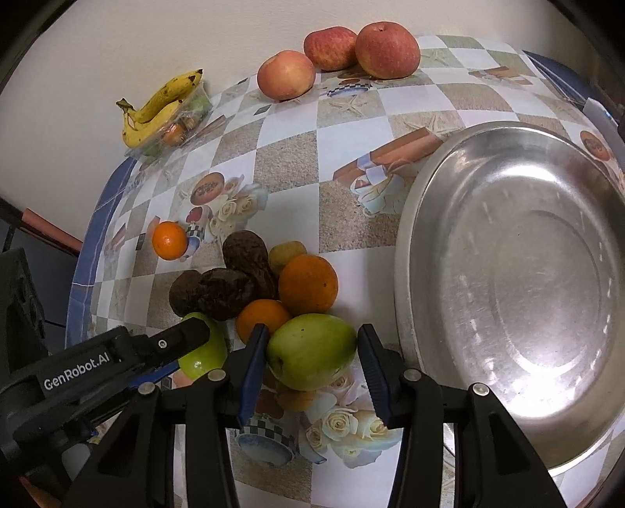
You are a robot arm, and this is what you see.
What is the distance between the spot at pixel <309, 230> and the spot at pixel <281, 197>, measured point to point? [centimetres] Roughly 4.3cm.
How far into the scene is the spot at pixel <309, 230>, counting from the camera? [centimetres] 17.5cm, roughly.
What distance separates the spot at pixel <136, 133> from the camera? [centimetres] It's roughly 30.6cm from the lens.
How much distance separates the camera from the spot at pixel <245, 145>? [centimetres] 23.5cm.
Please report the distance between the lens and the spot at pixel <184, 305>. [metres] I'd estimate 0.162m.
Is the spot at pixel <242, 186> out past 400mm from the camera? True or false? false
